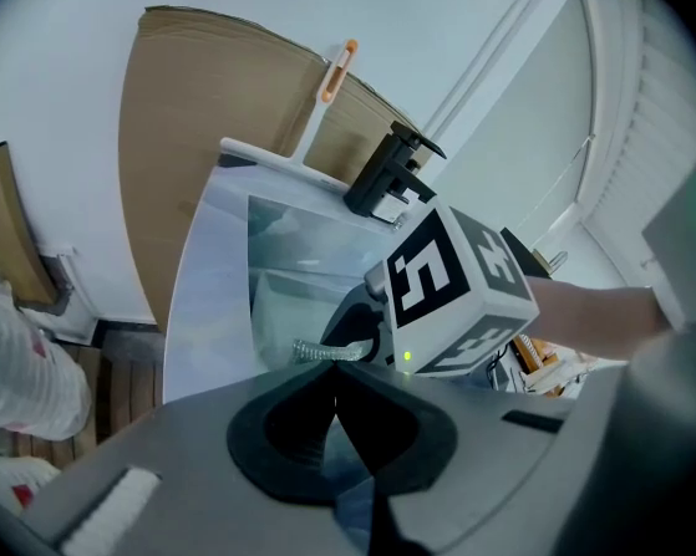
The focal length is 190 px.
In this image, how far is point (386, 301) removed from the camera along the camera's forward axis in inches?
5.60

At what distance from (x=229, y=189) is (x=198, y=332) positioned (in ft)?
0.569

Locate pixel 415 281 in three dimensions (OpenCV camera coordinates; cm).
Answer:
(3.7, 0.2, 10.1)

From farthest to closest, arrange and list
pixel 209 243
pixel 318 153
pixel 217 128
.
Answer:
pixel 318 153 → pixel 217 128 → pixel 209 243

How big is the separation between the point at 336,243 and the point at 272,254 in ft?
0.367

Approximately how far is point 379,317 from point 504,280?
0.378 feet

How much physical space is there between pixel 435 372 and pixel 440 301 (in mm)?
47

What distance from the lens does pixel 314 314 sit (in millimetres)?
306

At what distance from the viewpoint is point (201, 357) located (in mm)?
80

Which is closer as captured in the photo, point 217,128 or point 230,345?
point 230,345

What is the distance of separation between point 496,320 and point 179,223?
1.620 ft

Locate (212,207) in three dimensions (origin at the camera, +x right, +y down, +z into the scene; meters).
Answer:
(-0.132, -0.070, 0.149)

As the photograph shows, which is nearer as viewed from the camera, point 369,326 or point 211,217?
point 211,217

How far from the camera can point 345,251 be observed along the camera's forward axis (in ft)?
1.148

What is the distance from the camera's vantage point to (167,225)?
0.288 metres

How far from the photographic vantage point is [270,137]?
255 mm

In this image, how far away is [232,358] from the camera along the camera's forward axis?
0.298ft

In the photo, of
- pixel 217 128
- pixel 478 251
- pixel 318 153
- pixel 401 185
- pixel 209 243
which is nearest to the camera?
pixel 478 251

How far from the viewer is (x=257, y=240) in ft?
0.836

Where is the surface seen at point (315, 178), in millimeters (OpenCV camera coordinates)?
(-57, -183, 314)

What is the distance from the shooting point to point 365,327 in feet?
0.693

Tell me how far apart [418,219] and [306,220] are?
19.2 centimetres

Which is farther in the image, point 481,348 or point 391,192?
point 391,192
